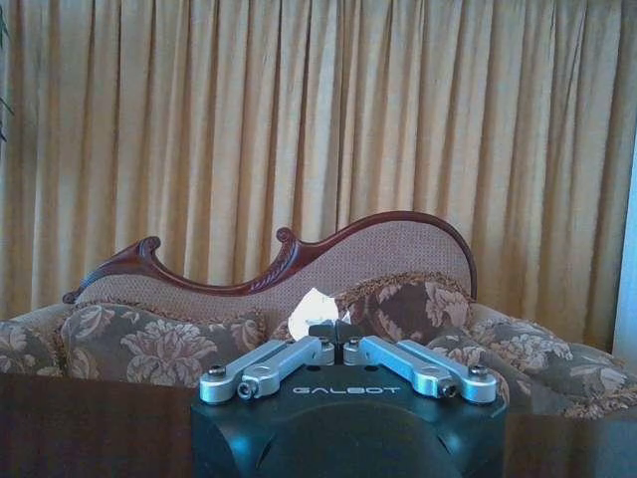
Q1. Given 12 ft, is the surface at (451, 240) nearer the camera than that?
A1. yes

Q2. What distance is the surface at (158, 158) from the camera at, in feet?
A2. 7.0

Q3. Check whether the distance from the camera to the surface at (206, 101) exceeds 10 ft.
A3. no

Q4. How far from the surface at (475, 23) is the surface at (171, 150), in feet?
A4. 5.9

Q5. At what distance from the camera does the surface at (604, 89) appear, in feet?
A5. 6.9

